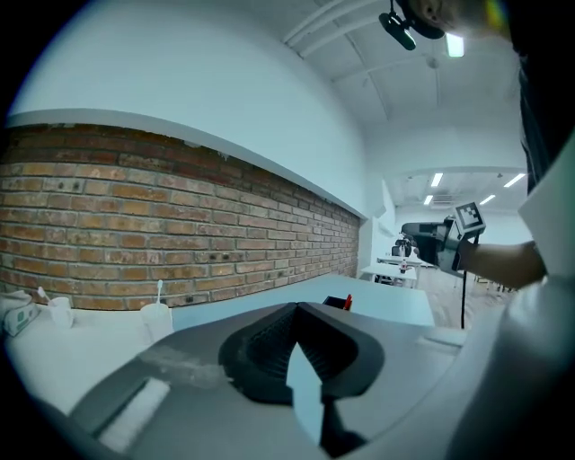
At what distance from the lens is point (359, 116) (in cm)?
152.7

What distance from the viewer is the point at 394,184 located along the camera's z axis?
2.91 m

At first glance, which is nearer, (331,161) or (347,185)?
(331,161)

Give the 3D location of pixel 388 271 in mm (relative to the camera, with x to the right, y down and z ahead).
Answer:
(1067, 430, 1238)

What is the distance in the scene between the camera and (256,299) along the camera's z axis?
0.59 m

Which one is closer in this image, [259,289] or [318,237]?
[259,289]

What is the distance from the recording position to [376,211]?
1.62 metres

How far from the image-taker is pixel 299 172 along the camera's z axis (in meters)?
0.69

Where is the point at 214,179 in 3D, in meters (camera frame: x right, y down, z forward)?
(-0.320, -0.226, 0.515)

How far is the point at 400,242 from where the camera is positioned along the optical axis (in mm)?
2600

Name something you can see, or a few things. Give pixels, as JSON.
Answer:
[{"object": "white cup", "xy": [154, 317]}]

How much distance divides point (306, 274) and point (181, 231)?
809mm

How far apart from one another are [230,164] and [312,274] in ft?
2.94

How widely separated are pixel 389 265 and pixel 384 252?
6.216ft

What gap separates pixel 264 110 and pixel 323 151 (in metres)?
0.50

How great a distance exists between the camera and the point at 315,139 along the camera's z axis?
2.608 ft

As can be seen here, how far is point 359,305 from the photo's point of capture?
1.812ft

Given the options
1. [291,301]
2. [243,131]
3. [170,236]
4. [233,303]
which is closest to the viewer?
[170,236]
